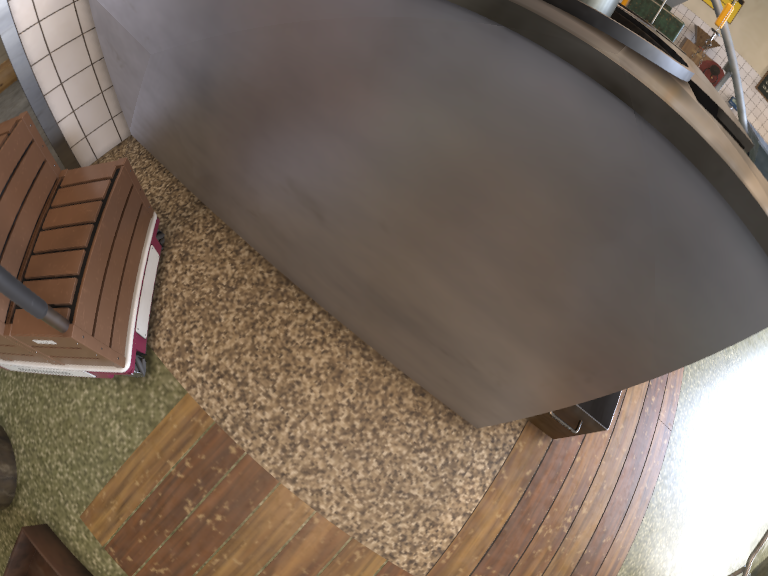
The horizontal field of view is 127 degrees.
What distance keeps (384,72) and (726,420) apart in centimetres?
224.4

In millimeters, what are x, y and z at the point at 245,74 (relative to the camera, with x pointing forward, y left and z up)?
(485, 240, 370)

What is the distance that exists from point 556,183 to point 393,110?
0.208 meters

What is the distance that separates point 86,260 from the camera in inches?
22.28

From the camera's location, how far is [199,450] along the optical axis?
78.1 centimetres

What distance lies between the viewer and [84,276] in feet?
1.786

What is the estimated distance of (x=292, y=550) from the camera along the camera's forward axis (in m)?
0.707

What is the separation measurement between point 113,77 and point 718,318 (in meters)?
1.852

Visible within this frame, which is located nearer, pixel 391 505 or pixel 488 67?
pixel 488 67

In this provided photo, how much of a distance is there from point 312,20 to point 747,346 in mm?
2908

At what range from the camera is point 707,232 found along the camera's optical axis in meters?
0.223

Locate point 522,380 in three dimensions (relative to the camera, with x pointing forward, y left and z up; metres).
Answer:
(0.612, -0.267, -0.178)

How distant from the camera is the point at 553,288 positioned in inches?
16.32

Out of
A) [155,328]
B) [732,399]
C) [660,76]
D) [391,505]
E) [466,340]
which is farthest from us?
[732,399]

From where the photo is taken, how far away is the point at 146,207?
0.847 metres

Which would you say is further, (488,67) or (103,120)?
(103,120)

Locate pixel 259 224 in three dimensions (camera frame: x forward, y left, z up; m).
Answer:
(0.905, 0.345, 0.176)

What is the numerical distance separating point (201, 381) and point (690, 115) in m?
1.126

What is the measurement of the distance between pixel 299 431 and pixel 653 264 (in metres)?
0.877

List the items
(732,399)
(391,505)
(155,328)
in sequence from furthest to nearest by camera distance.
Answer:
(732,399) > (155,328) > (391,505)

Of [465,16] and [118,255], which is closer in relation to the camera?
[465,16]

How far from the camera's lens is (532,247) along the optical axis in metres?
0.394

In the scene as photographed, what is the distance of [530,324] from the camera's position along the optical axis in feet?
1.614
